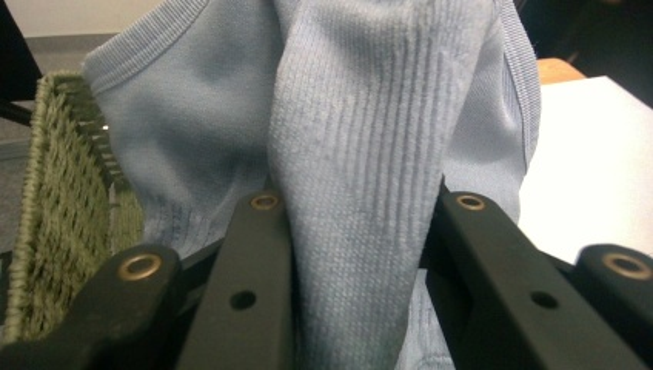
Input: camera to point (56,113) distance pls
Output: 0.226 metres.
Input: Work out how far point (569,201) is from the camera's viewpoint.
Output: 0.416 metres.
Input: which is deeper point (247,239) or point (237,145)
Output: Point (237,145).
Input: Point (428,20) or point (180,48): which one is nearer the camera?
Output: Point (428,20).
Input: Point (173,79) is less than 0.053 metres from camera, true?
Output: No.
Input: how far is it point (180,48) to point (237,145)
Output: 0.038 metres.
